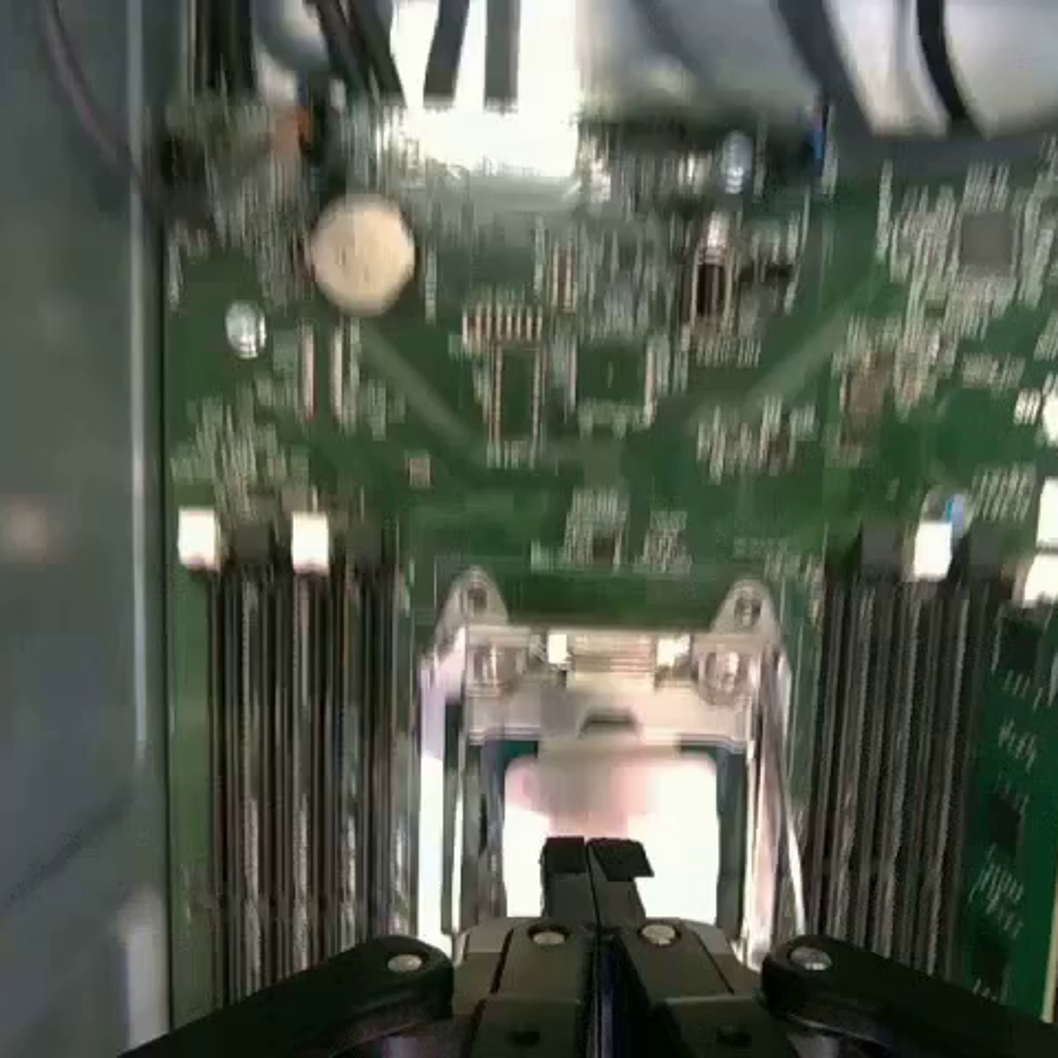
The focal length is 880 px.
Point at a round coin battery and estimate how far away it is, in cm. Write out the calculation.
Pixel: (360, 247)
Opposite edges: (321, 293), (402, 212)
Size in pixels = √((402 - 321)² + (293 - 212)²) = 115 px
Actual size ≈ 2.3 cm
Distance from the camera = focal length × actual size / size in pixels = 880 × 2.3 / 115 = 17.6 cm
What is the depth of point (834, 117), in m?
0.180
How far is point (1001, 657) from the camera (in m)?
0.176
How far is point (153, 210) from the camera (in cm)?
16.9
